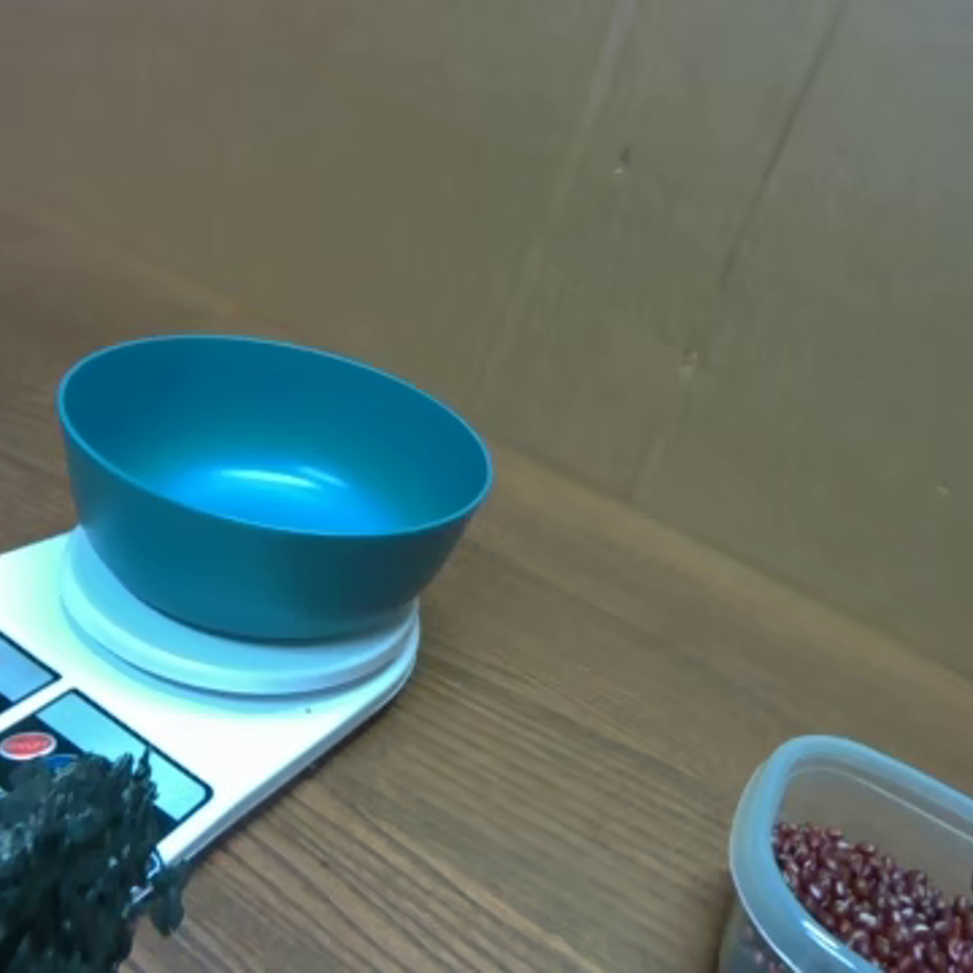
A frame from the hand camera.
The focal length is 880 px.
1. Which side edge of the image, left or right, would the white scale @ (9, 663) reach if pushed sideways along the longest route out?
right
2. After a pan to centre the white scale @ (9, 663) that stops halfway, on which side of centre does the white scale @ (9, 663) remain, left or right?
left
